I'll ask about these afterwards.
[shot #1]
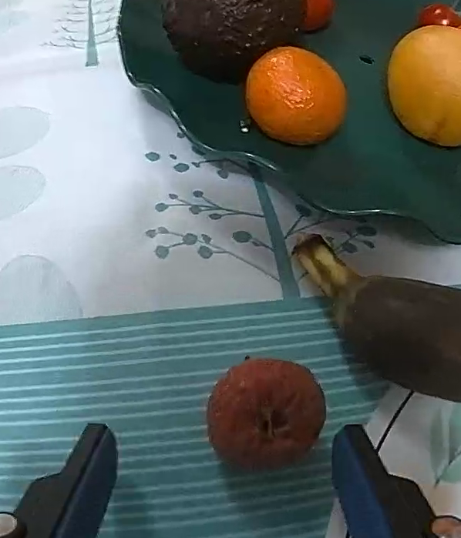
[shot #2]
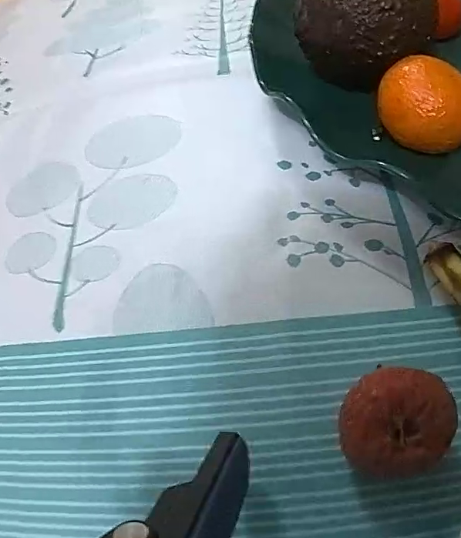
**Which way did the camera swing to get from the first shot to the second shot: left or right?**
left

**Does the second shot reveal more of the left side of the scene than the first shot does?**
yes

